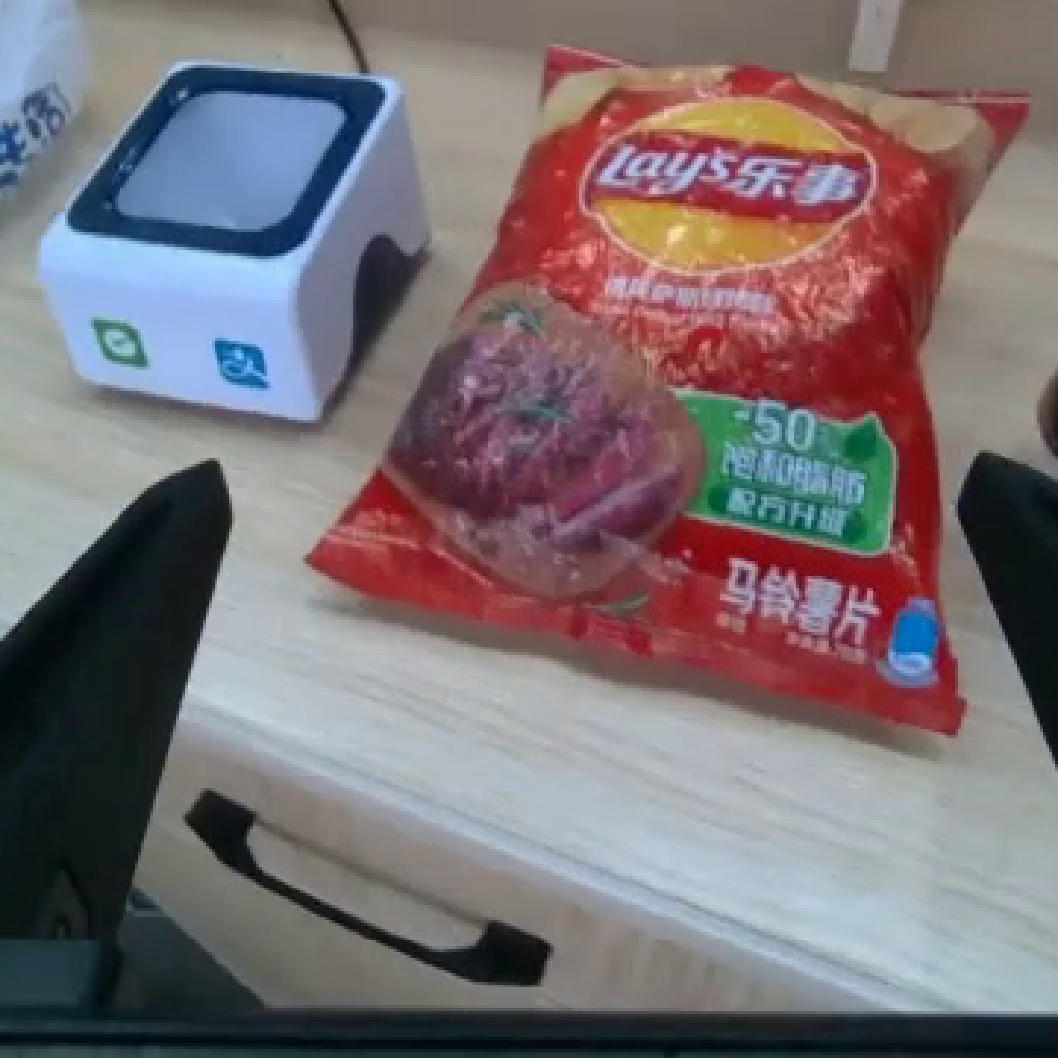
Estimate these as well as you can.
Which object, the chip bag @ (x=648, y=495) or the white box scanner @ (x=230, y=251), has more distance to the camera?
the white box scanner

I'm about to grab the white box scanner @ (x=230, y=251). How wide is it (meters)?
~0.115 m

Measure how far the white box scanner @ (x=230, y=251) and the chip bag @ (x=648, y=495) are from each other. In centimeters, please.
~15.2 cm

